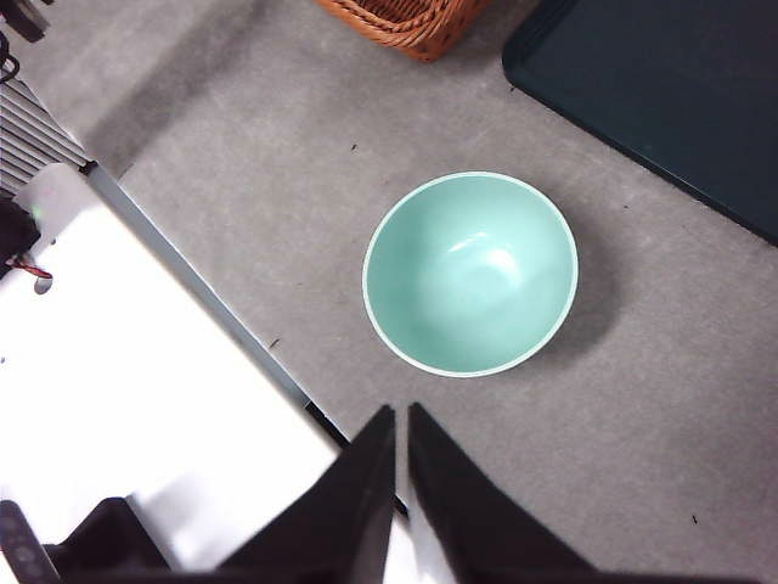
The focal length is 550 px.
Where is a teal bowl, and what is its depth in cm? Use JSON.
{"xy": [472, 271], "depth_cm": 35.2}
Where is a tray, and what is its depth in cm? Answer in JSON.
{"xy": [661, 102], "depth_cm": 35.2}
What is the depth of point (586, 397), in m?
0.32
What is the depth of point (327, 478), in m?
0.09
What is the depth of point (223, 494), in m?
0.36
